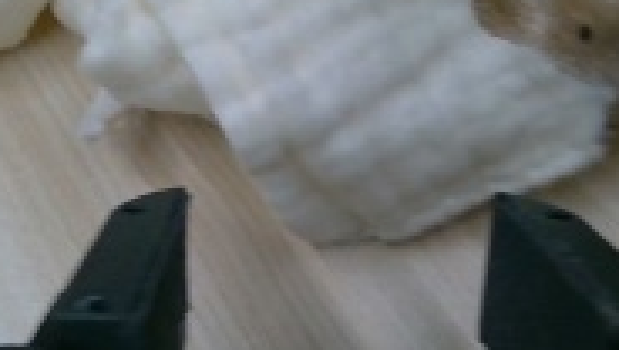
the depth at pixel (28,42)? 0.160 metres
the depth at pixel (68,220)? 0.137 metres
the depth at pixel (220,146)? 0.143 metres
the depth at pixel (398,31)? 0.116 metres
